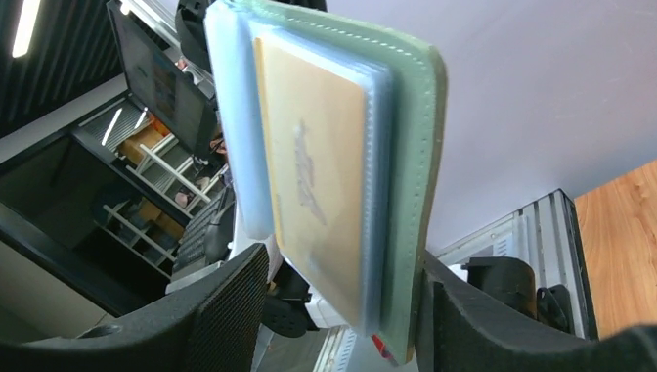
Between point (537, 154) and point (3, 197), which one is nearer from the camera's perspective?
point (537, 154)

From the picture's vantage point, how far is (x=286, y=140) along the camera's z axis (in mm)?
138

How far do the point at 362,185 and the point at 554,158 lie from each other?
25.55 inches

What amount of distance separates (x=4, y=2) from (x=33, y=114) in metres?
1.25

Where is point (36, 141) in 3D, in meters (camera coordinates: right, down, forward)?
(-2.607, -0.396, 3.920)

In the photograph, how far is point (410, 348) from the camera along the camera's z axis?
0.13 m

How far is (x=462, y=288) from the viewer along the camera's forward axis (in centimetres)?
9.8

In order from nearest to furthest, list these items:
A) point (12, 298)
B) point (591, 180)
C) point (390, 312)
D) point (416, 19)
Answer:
1. point (390, 312)
2. point (416, 19)
3. point (591, 180)
4. point (12, 298)

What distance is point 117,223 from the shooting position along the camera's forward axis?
14.689ft

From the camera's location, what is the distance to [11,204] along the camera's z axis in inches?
147.38

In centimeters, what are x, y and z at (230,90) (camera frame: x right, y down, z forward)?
(-3.5, -3.4, 15.5)

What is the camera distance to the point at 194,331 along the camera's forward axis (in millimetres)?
83

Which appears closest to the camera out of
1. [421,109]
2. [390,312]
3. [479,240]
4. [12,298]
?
[421,109]

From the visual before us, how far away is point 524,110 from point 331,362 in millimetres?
607

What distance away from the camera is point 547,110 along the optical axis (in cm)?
61.3

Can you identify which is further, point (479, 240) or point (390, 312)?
point (479, 240)

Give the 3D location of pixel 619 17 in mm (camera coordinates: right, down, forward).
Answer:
(371, -215, 515)

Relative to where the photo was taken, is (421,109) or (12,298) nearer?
(421,109)

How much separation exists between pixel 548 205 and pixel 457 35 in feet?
1.03

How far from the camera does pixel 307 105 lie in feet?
0.39

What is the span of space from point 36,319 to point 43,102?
190.7 centimetres

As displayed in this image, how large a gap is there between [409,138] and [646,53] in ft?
2.00

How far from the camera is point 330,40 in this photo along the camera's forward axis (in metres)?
0.11
